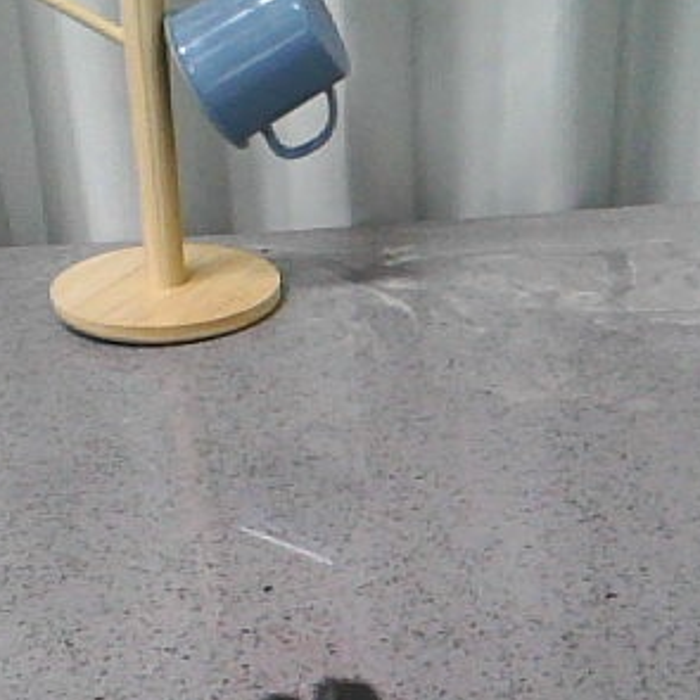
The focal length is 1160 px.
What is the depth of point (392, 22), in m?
0.728
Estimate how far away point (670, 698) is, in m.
0.327
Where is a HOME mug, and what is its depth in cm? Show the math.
Location: (257, 48)
Opposite edges: (202, 105), (336, 29)
Size in the image = √((336 - 202)² + (105 - 29)²) = 154 px
True size ≈ 7.8 cm
Distance = focal length × true size / size in the image = 1160 × 7.8 / 154 = 58.8 cm
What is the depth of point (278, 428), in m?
0.499
